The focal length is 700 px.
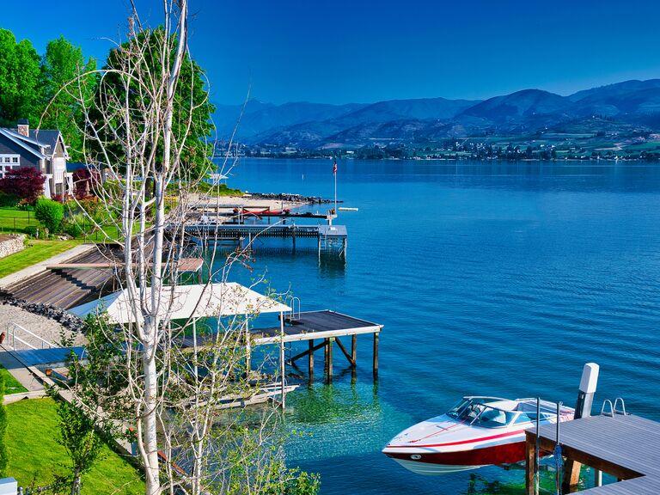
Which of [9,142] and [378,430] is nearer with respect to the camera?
[378,430]

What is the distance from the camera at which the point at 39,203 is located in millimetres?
53812

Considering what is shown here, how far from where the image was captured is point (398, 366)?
33.6 meters

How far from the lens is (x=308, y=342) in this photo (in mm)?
36500

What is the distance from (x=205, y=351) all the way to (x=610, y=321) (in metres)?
34.2

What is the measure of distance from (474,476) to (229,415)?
9496 mm

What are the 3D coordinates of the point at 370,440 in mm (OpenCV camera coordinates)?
(1488, 7035, 25531)

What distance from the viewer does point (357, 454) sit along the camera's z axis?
79.9 ft

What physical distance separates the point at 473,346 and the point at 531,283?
17.9 metres

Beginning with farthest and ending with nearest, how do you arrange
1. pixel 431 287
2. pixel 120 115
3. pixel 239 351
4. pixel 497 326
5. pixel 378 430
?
pixel 431 287 → pixel 497 326 → pixel 378 430 → pixel 239 351 → pixel 120 115

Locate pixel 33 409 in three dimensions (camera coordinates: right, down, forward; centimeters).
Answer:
(-876, 478, 2066)

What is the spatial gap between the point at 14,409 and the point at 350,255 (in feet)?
163

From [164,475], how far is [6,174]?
205ft

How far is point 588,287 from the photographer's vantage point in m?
50.0

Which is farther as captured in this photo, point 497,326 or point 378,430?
point 497,326

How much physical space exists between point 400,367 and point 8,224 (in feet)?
117

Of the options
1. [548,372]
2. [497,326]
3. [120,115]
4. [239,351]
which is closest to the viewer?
[120,115]

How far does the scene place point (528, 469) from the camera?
18688mm

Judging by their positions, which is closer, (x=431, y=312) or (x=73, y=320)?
(x=73, y=320)

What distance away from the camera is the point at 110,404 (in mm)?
11773

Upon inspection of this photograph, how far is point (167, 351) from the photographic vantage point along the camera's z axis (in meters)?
9.95

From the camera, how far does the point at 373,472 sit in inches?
907

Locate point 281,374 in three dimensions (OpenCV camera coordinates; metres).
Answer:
(-2.01, 5.26, 29.05)
